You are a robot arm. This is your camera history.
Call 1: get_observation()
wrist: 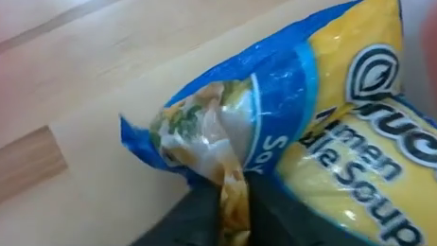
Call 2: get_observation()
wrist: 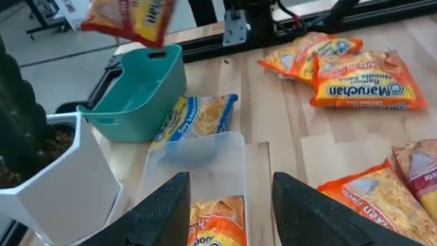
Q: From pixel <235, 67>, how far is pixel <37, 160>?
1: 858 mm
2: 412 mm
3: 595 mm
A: 2: 412 mm
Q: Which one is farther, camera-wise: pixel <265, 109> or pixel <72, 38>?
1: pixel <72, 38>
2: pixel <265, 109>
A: 1: pixel <72, 38>
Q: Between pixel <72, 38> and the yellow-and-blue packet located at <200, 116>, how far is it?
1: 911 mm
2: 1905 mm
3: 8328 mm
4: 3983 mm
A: 4: 3983 mm
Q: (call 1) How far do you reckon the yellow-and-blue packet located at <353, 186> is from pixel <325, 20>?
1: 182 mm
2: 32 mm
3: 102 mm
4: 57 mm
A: 4: 57 mm
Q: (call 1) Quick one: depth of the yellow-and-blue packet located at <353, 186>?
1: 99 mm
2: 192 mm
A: 1: 99 mm
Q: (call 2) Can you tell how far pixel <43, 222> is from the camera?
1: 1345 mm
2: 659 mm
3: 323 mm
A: 3: 323 mm
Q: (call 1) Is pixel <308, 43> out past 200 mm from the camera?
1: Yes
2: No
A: 2: No
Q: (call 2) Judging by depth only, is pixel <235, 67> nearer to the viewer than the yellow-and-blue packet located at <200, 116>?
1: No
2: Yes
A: 1: No
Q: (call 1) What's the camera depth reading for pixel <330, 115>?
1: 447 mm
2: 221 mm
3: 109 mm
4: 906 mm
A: 3: 109 mm
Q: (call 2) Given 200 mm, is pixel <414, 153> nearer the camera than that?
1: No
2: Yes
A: 1: No
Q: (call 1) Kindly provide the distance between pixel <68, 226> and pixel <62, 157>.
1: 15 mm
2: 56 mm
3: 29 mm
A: 3: 29 mm
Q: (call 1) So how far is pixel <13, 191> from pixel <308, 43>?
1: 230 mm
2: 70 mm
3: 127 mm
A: 3: 127 mm
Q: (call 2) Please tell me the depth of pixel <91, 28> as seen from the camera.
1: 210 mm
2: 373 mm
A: 2: 373 mm
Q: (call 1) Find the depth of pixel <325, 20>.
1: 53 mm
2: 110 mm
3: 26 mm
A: 2: 110 mm
